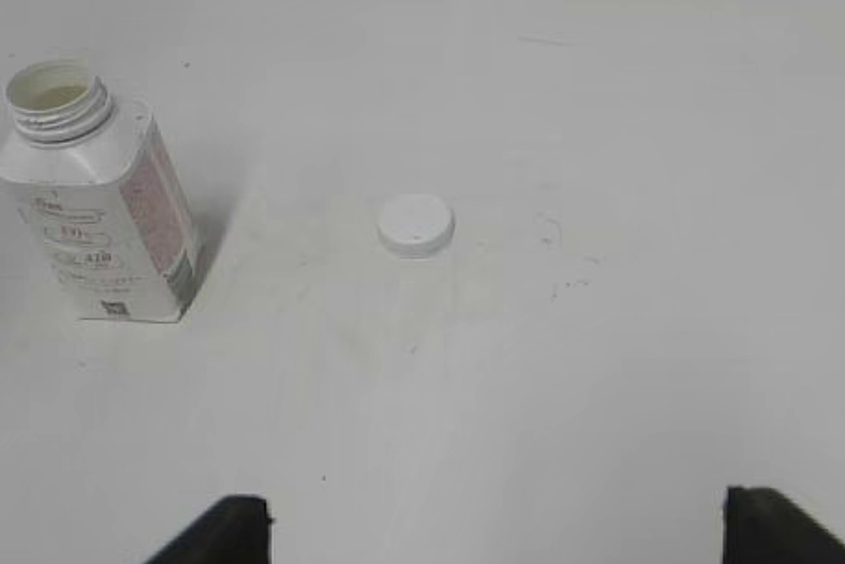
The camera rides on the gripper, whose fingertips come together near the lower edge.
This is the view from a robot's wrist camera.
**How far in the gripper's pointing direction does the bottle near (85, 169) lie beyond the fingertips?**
0.277 m.

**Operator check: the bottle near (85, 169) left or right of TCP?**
Left.

